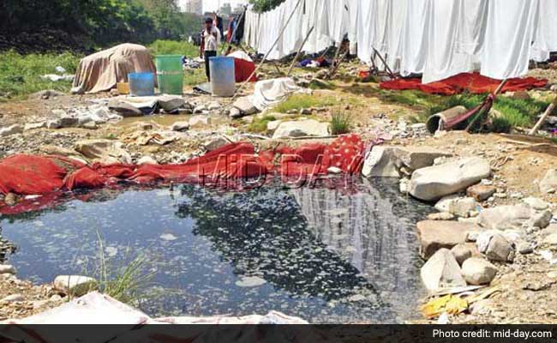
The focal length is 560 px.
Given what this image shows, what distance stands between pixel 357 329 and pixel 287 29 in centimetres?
887

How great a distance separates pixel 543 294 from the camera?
8.91ft

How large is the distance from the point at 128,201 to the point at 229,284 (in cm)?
191

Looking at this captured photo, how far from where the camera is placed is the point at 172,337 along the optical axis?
2.05 metres

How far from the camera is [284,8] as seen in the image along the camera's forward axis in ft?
37.4

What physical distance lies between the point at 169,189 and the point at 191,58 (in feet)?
38.5

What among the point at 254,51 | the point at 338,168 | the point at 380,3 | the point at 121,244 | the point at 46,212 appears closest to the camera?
the point at 121,244

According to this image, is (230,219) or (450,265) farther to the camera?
(230,219)

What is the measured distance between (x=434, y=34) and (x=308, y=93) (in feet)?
9.02

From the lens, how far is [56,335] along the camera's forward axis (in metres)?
2.01

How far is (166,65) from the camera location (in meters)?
9.74

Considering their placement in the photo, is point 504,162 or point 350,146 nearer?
point 504,162

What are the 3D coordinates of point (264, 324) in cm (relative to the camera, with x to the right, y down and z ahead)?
(-5, 56, 206)

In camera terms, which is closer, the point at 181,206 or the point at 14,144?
the point at 181,206

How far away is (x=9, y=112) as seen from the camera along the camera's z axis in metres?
8.00

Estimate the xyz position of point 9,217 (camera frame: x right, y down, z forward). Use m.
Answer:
(-2.13, 0.36, 4.45)

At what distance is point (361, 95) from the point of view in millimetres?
8500

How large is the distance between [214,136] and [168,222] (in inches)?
85.0

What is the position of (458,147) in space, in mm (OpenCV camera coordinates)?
(1717, -225, 5371)

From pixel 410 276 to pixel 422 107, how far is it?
4568 millimetres

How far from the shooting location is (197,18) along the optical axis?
51031 millimetres

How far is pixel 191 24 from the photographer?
45.7 m

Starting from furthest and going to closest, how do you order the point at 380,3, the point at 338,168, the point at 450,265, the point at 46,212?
the point at 380,3 → the point at 338,168 → the point at 46,212 → the point at 450,265
